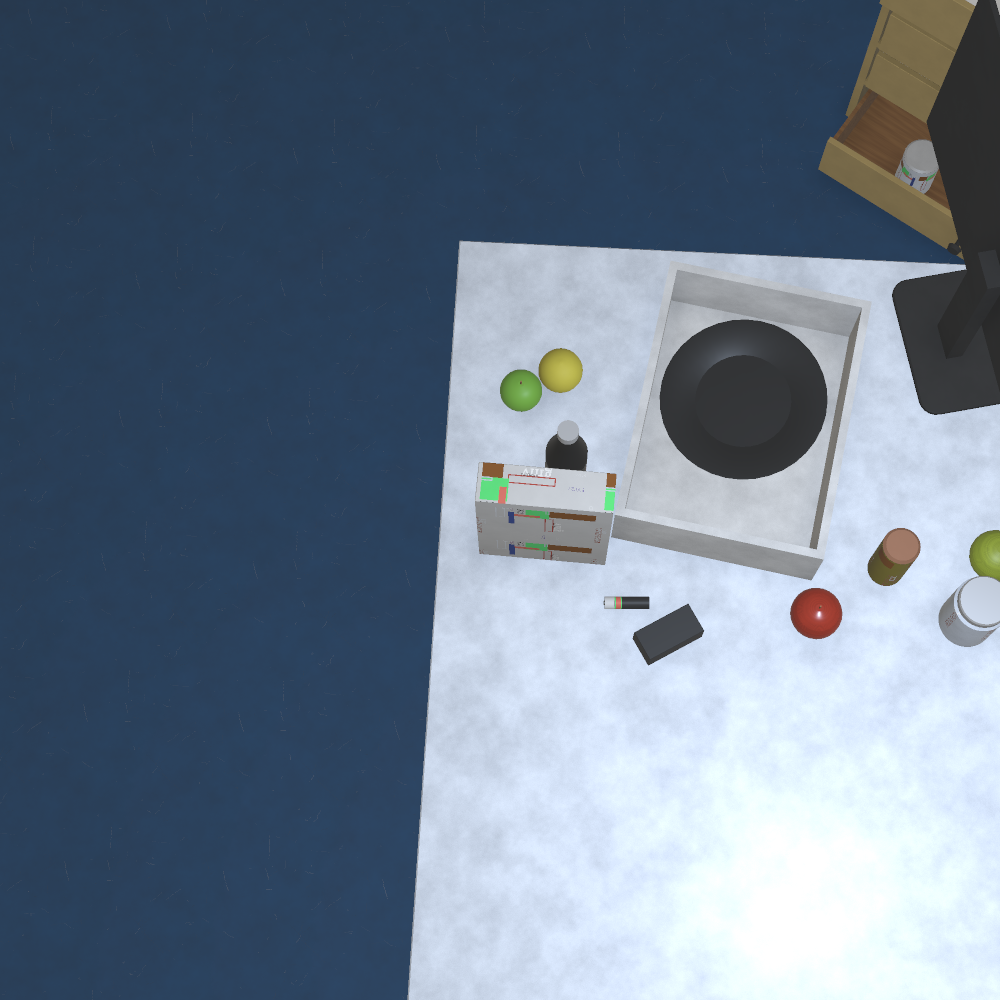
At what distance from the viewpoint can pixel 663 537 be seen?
2.755 m

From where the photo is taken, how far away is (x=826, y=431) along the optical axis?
112.43 inches

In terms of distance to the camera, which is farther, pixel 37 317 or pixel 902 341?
pixel 37 317

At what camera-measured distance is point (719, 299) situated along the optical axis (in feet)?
9.433

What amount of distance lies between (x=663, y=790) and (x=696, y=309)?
2.417 feet

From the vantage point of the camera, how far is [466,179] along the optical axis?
3.855m

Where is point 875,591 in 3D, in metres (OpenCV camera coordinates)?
(0.549, 0.134, 2.788)

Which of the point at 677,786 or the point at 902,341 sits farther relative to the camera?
the point at 902,341

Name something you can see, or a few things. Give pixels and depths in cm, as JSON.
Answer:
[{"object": "jar", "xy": [971, 612], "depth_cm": 264.4}, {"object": "can", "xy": [894, 556], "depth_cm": 266.4}]

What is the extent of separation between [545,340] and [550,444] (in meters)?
0.268

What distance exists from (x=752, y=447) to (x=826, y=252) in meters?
1.156

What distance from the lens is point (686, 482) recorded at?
9.303ft

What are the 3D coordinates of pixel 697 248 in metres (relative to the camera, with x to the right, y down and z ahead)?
(0.394, -0.502, 3.806)

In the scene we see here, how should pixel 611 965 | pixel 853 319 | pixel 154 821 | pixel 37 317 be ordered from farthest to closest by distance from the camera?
pixel 37 317
pixel 154 821
pixel 853 319
pixel 611 965

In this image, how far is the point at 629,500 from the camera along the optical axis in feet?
9.281

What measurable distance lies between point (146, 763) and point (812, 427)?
1.473 meters

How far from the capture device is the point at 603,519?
2.574 meters

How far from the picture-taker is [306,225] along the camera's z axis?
383.1 centimetres
